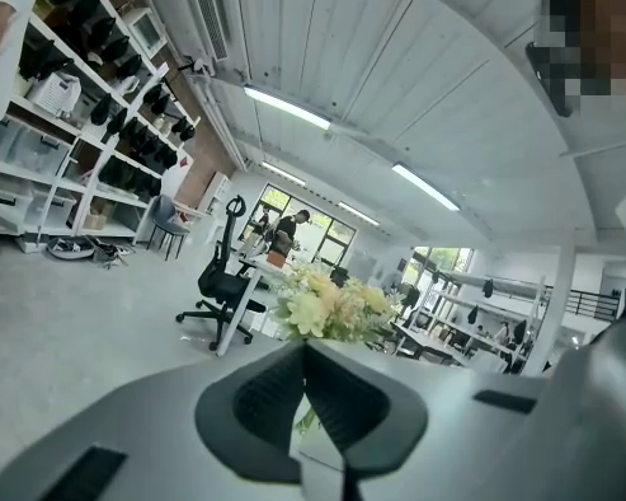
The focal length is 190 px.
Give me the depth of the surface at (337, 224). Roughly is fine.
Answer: 4.9 meters.
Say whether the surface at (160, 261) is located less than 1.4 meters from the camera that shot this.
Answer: No.
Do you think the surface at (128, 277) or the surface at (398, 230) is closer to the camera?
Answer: The surface at (128, 277).
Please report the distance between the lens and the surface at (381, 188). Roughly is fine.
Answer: 3.9 meters.
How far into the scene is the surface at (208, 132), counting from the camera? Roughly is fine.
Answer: 3.3 meters.
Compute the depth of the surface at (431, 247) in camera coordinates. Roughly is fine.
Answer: 4.4 meters.
